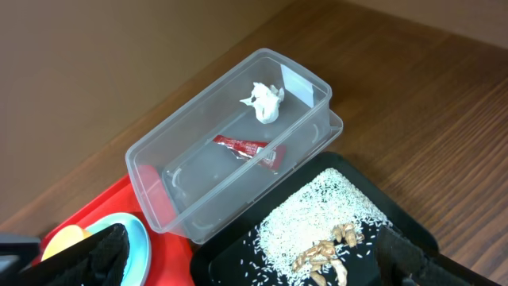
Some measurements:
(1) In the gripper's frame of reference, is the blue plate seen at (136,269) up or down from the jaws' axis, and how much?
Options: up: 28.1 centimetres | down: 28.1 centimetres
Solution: down: 28.1 centimetres
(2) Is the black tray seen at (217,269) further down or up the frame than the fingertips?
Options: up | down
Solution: down
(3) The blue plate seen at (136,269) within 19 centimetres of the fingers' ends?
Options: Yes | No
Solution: No
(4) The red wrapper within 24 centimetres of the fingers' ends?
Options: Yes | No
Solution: No
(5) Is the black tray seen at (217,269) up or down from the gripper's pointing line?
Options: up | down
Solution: down
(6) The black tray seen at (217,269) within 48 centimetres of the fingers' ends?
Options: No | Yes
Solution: Yes
